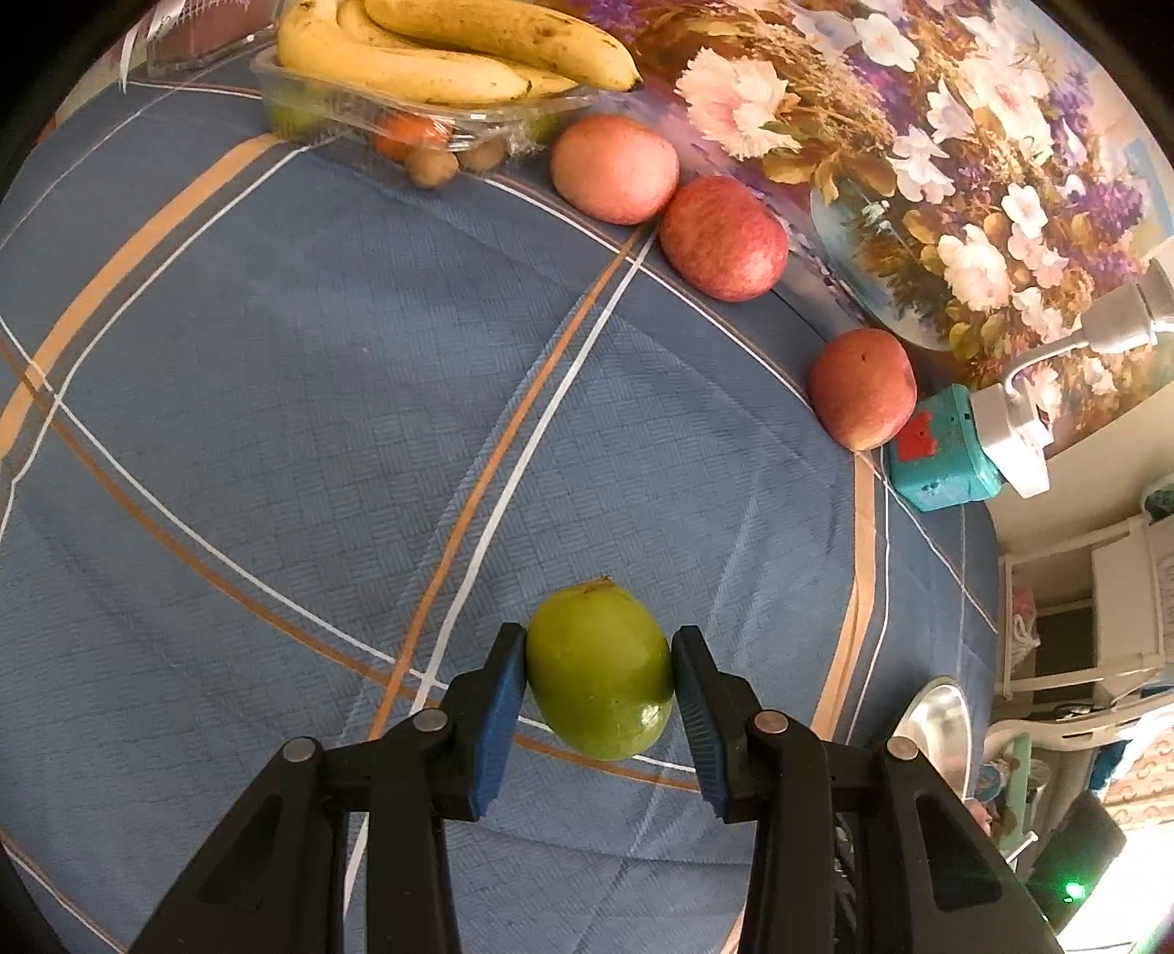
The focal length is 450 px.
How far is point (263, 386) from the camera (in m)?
0.127
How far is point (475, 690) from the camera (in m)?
0.088
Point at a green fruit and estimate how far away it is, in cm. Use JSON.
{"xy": [596, 650], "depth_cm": 10.3}
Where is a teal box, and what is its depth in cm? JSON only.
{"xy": [939, 468], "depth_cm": 26.7}
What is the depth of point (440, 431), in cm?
15.6
